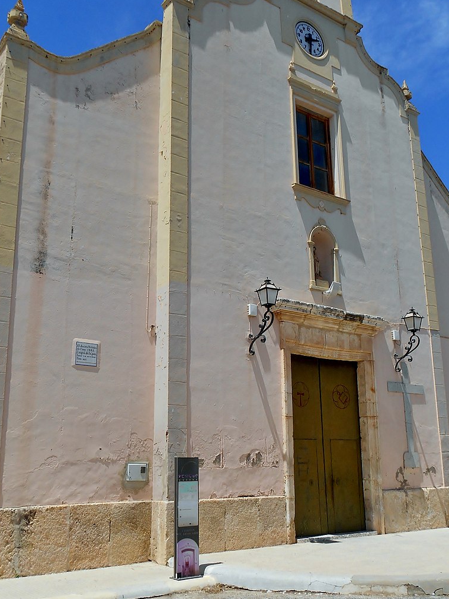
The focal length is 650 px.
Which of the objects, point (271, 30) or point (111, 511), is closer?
point (111, 511)

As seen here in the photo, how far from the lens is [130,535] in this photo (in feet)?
26.5

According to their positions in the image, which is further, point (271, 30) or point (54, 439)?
point (271, 30)

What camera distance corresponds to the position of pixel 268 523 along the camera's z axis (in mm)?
9071

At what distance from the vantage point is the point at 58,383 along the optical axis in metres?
7.99

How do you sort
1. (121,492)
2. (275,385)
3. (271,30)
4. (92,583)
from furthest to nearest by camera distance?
(271,30) → (275,385) → (121,492) → (92,583)

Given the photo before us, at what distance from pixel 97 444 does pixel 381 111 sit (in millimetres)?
8908

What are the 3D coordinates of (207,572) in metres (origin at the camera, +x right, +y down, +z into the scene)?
(-0.19, 3.01, 7.17)

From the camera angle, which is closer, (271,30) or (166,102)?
(166,102)

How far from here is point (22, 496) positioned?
741 centimetres

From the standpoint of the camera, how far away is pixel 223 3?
10.9m

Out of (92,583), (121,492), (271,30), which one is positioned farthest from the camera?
(271,30)

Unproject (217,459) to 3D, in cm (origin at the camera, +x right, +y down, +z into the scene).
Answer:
(-10, 217, 885)

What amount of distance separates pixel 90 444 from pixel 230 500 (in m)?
2.08

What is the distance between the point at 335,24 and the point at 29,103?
7053 millimetres

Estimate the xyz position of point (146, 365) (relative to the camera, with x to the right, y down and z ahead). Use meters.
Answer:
(-1.06, 0.90, 8.81)

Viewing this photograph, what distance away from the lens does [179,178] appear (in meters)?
9.41

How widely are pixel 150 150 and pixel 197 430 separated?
4.16 metres

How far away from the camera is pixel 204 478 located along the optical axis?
8.66 m

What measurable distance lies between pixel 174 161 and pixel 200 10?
2.88 metres

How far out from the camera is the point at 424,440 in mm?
11550

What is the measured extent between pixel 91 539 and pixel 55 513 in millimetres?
574

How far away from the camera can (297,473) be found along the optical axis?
9920mm
